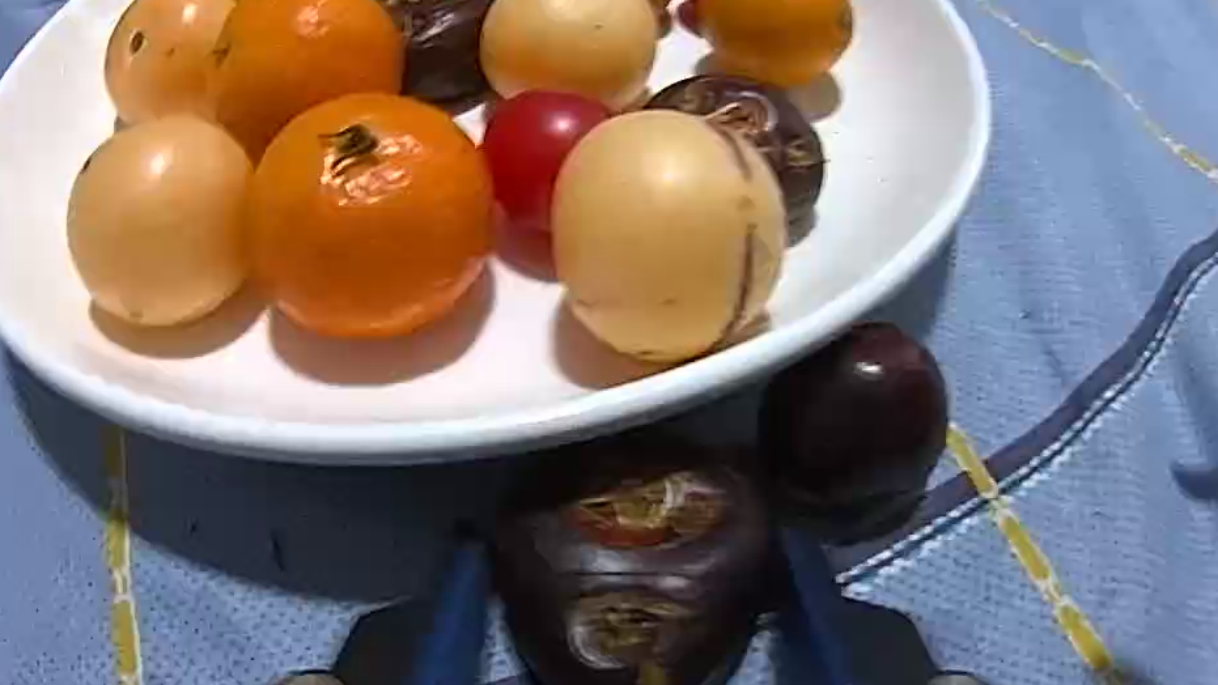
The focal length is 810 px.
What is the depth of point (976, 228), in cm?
18.3
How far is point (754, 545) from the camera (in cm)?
11.1
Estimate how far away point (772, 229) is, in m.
0.123
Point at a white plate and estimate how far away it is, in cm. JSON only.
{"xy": [508, 371], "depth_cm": 14.2}
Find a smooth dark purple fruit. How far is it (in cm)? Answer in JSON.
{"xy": [856, 418], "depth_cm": 12.1}
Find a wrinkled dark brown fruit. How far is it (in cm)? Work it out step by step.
Location: (631, 548)
Edges: (501, 597), (767, 562)
Span in the image = sqrt((767 - 501)^2 + (597 - 562)^2) = 268 px
Actual span ≈ 3.8 cm
Distance = focal length * actual span / span in the image = 810 * 3.8 / 268 = 11.5 cm
